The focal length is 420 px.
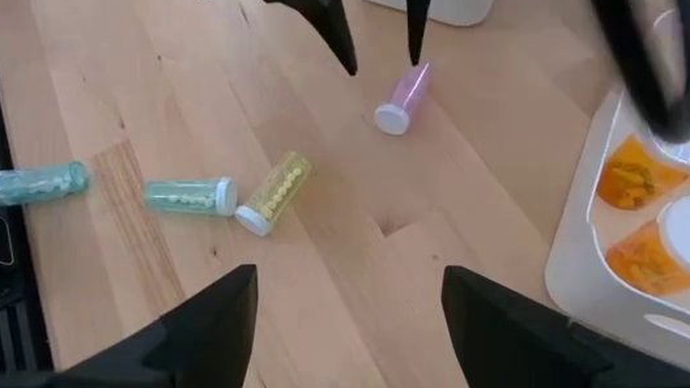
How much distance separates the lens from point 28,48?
388mm

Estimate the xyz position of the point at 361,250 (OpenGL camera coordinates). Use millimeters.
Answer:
(11, -39, -296)

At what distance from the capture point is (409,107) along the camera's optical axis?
1.095 feet

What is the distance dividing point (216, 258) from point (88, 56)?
0.796ft

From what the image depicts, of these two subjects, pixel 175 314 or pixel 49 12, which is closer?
pixel 175 314

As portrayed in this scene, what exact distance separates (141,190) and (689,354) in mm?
362

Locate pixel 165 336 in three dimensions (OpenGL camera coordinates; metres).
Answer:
(-0.028, -0.022, -0.063)

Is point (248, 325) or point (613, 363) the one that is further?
point (248, 325)

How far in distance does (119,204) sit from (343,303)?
7.35 inches

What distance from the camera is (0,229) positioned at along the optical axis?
0.285m

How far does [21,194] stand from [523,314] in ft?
1.163

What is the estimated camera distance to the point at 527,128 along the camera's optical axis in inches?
13.34

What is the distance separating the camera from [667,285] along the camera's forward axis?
0.802 ft

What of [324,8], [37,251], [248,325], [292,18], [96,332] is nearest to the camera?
[248,325]

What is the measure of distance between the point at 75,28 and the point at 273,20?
19.5 centimetres

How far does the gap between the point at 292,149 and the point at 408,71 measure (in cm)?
12.1

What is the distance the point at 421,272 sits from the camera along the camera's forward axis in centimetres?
28.9

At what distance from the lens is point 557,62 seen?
36.7cm

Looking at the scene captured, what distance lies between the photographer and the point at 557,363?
68mm

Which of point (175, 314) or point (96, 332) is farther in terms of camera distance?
point (96, 332)

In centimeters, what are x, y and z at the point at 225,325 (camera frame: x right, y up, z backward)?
(-2.1, -2.3, -7.1)

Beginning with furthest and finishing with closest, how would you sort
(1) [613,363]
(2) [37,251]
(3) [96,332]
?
1. (2) [37,251]
2. (3) [96,332]
3. (1) [613,363]

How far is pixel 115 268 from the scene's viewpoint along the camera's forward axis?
0.960 feet
